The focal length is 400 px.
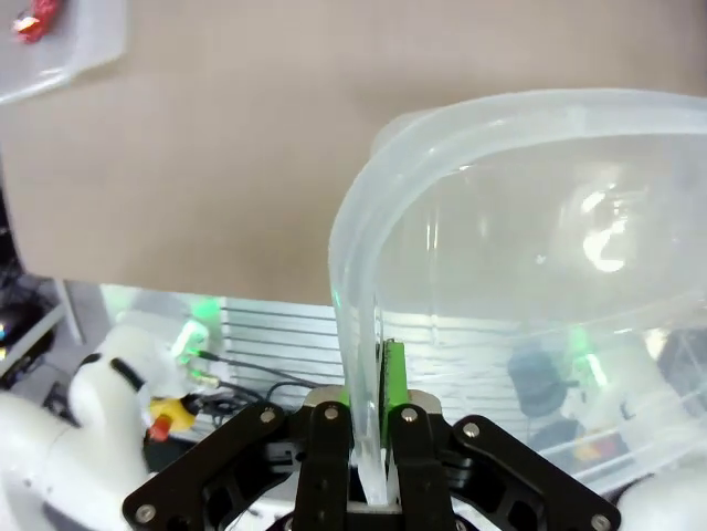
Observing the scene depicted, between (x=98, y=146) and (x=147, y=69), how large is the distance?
4.39 inches

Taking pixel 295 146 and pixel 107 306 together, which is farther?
pixel 107 306

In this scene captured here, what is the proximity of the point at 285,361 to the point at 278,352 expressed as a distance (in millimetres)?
21

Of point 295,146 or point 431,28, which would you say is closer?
point 431,28

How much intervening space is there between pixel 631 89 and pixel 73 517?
31.02 inches

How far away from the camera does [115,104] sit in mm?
360

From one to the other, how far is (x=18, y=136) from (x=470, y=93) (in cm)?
55.9

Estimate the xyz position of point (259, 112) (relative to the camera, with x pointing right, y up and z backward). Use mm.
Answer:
(-92, 154, -361)

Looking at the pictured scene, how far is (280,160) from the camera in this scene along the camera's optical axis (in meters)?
0.384

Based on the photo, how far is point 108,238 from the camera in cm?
43.8

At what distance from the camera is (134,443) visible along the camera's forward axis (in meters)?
0.431

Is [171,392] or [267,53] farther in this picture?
[171,392]

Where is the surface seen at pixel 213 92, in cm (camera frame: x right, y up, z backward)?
(-13.8, 17.7, -35.3)

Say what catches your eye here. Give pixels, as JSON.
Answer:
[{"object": "large clear tub", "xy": [530, 221]}]

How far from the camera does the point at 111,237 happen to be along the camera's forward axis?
43.7 cm

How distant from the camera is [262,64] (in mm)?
339

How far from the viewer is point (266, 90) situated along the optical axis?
351mm

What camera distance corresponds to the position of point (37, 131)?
374mm
